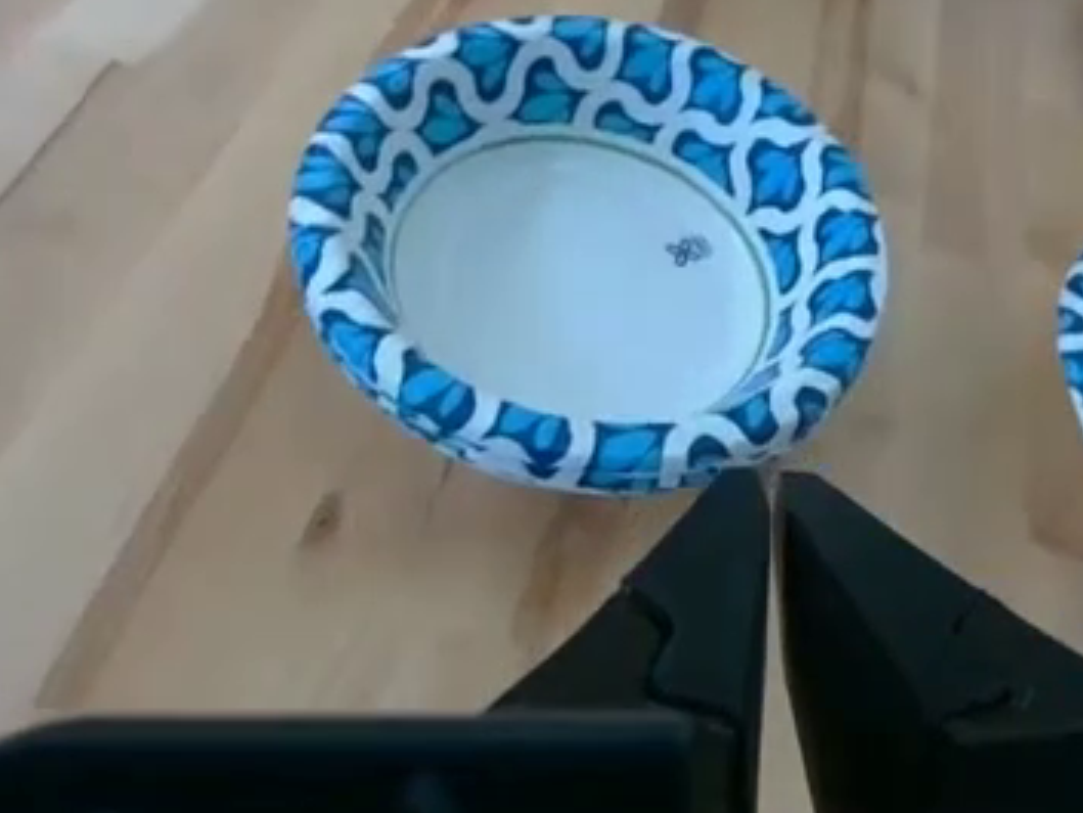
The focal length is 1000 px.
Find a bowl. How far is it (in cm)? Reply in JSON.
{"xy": [587, 231], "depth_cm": 35.0}
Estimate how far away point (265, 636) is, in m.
0.264
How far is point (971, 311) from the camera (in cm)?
38.3
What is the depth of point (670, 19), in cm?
45.2
